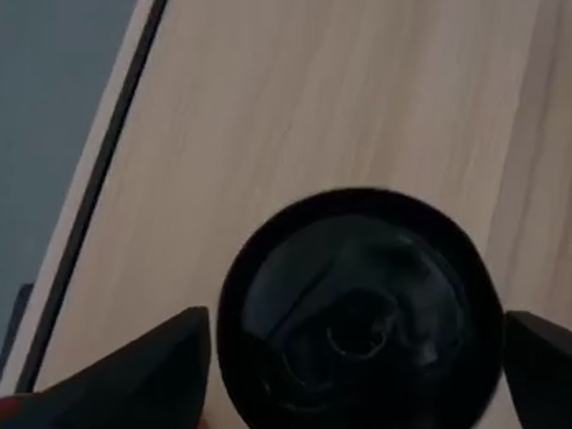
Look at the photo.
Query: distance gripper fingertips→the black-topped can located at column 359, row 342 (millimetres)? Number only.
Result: 10
